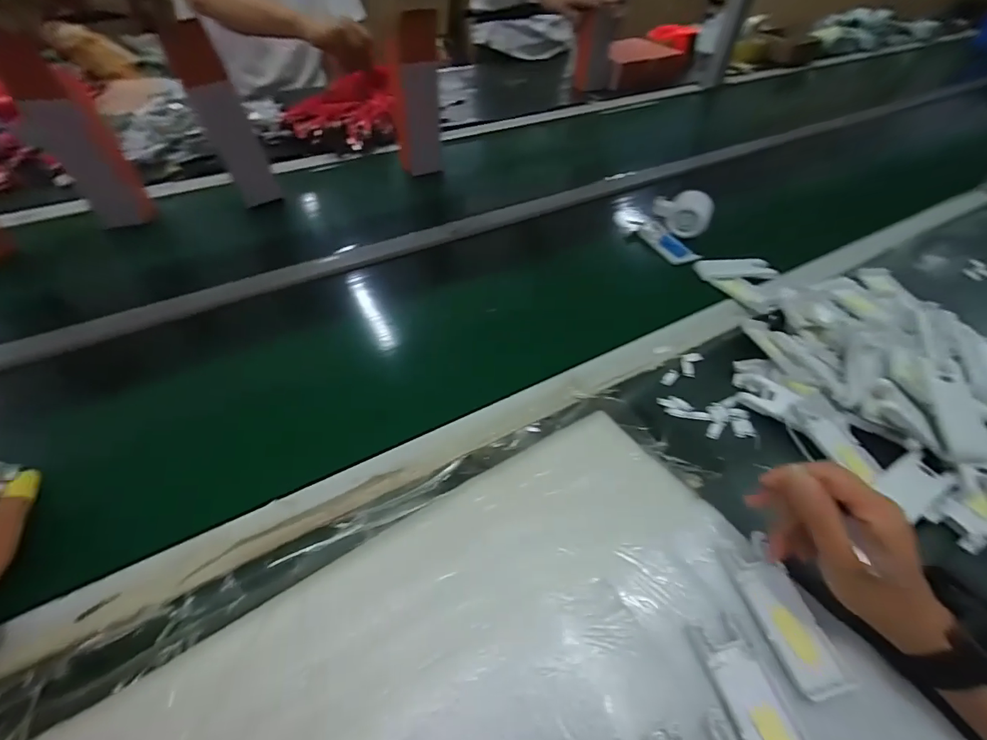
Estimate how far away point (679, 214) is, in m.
0.65
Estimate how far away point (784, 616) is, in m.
0.32
